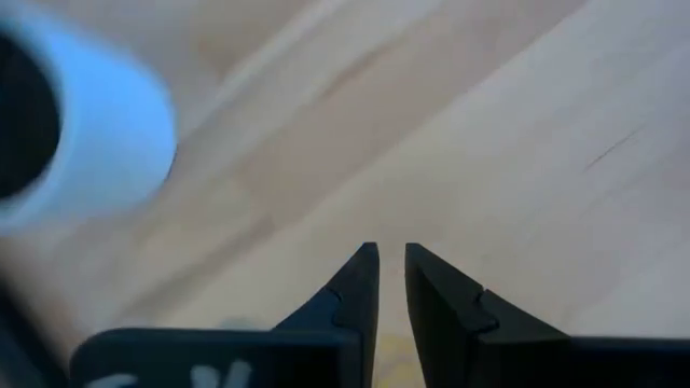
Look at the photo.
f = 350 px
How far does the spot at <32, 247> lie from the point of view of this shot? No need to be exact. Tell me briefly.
Estimated at 22 cm.
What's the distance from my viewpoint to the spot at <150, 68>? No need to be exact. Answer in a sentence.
Its depth is about 21 cm.
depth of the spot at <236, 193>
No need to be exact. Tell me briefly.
21 cm from the camera.
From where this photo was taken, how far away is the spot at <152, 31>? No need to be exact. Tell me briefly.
About 21 cm.
